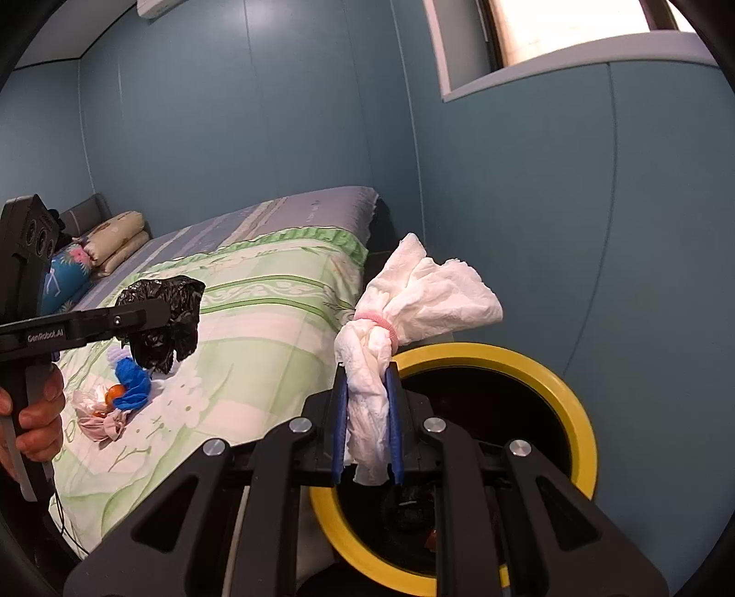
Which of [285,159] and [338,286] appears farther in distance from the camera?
[285,159]

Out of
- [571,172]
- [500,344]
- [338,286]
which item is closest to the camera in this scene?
[571,172]

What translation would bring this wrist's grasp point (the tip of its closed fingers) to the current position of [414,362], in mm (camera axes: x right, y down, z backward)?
(52, 36, -180)

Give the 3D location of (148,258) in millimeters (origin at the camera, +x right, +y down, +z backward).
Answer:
(-1276, -235, -1277)

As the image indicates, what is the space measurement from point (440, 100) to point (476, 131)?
0.330m

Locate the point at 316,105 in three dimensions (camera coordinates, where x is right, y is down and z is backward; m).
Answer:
(-0.283, -1.090, -1.307)

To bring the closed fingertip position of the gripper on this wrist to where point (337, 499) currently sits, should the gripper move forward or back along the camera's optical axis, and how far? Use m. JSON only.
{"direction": "forward", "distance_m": 0.070}

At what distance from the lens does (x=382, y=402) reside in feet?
0.320

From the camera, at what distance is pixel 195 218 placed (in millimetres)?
1704

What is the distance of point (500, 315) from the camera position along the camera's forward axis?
0.479 ft

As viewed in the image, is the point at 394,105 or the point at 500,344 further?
the point at 394,105

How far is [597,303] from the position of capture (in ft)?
0.695

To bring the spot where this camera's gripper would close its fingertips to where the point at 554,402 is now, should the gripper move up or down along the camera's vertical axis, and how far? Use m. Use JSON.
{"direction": "down", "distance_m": 0.071}

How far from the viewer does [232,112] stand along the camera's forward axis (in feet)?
4.286

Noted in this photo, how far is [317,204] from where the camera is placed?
4.156ft

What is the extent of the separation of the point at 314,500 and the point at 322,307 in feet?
1.193

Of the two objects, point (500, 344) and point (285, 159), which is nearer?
point (500, 344)

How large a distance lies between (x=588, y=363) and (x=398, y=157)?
4.975 feet

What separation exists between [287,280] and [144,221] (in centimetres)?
200.8

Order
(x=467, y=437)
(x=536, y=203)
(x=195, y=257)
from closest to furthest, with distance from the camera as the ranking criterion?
(x=467, y=437) < (x=536, y=203) < (x=195, y=257)

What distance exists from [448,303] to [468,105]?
57.2 centimetres

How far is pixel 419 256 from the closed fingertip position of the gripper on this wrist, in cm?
7.4

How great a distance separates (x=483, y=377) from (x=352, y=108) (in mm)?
1548

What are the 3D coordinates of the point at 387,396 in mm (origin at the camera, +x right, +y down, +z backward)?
(8, 36, -99)

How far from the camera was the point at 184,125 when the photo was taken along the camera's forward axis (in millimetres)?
1316

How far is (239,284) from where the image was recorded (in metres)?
0.583

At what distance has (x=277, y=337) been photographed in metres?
0.417
